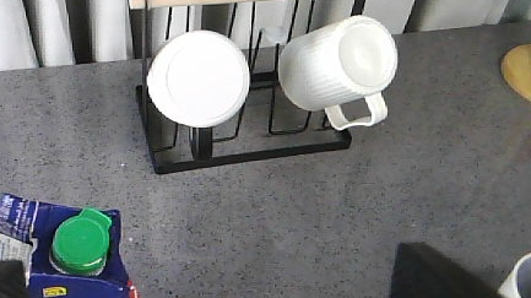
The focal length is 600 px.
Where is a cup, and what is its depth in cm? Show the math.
Pixel: (341, 64)
Opposite edges: (289, 97), (396, 58)
Size in the image = √((396 - 289)² + (97 - 58)²) = 114 px
Real size ≈ 11.8 cm
Depth = focal length · real size / size in the image = 600 · 11.8 / 114 = 62.1 cm
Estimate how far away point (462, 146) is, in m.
0.71
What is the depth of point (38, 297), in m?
0.33
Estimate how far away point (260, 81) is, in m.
0.76
